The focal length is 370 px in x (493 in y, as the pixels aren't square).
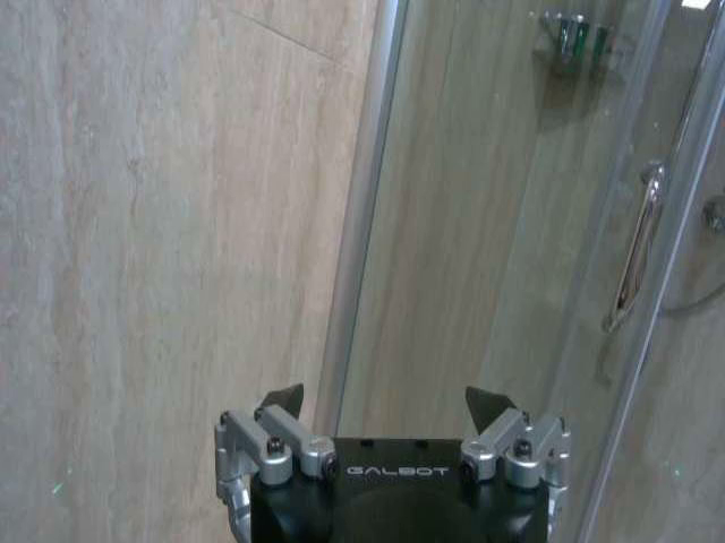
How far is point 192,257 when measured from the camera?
49.7 centimetres

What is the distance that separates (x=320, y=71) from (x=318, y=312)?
31.3 cm

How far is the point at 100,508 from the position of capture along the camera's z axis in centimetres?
49.5

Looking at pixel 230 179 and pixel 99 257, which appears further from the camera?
pixel 230 179

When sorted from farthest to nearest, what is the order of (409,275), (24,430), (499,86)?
(409,275) → (499,86) → (24,430)

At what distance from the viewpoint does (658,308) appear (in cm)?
43.2

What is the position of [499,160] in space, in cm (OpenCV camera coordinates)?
(18.5, -12.0, 52.1)

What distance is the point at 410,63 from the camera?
2.013 ft

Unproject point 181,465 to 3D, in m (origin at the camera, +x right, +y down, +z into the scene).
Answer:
(-0.285, 0.221, 0.567)

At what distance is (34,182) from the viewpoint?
14.52 inches

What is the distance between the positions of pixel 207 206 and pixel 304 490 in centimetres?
43.8

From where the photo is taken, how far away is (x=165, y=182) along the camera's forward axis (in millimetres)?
453

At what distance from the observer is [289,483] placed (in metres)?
0.128

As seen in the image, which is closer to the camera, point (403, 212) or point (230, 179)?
point (230, 179)

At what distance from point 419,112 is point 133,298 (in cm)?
45.8

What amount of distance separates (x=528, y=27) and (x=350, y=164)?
31.1cm

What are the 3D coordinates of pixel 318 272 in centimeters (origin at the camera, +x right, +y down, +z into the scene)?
(-8.7, -0.3, 66.7)

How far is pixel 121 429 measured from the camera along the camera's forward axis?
490 mm

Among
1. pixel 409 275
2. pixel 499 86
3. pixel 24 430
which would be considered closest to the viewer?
pixel 24 430

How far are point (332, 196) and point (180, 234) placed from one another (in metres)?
0.253

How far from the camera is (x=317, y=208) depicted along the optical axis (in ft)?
2.064

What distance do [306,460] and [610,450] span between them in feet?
1.586

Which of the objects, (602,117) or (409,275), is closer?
(602,117)
